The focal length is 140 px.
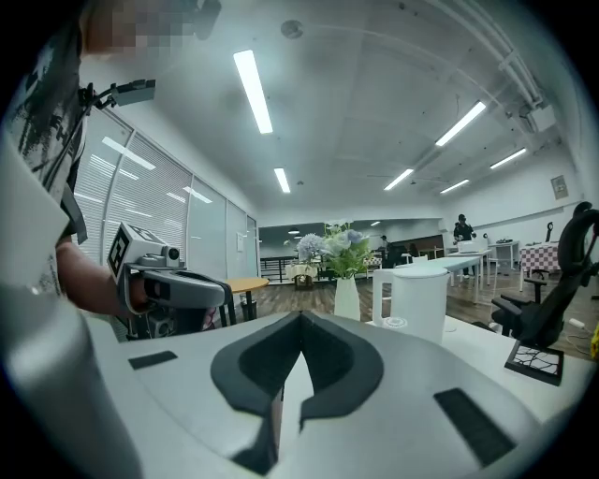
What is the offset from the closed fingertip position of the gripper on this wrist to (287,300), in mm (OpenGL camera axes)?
(-312, -1406, -3149)

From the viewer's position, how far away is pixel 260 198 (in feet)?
17.823

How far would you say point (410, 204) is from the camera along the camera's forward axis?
4868 millimetres

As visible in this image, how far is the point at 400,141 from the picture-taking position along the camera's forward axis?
2.786 metres

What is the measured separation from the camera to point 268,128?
1719 mm

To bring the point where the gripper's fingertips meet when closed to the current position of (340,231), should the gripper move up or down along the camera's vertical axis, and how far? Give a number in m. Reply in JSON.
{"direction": "up", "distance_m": 0.075}

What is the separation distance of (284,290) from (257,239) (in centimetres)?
208.0

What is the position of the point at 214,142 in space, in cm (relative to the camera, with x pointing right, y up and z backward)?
(-192.3, 218.3, -250.4)

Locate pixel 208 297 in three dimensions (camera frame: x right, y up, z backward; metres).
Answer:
(-0.103, -0.063, -0.134)

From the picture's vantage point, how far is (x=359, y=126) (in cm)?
254.5

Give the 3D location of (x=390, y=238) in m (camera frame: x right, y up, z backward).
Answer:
(3.728, 0.095, -5.323)

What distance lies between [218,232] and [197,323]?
9.408 ft

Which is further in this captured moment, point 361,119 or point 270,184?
point 270,184

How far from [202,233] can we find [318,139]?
3.254 meters

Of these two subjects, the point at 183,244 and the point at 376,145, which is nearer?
the point at 183,244

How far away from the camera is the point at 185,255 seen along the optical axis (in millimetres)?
1670

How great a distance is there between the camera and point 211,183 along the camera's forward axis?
2318 mm

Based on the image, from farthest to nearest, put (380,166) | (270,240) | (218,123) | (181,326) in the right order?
(270,240) → (380,166) → (218,123) → (181,326)

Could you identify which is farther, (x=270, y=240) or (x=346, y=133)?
(x=270, y=240)

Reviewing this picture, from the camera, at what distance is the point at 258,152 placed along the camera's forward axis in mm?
3239

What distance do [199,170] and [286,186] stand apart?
2182mm

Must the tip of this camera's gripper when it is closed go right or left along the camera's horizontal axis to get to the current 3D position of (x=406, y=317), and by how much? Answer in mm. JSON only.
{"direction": "right", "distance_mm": 259}

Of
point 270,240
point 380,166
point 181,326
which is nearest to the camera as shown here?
point 181,326

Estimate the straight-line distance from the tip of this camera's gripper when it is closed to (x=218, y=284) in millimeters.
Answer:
97

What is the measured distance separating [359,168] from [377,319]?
4930 mm

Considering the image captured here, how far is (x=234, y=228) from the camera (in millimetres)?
3291

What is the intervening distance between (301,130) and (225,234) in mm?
2850
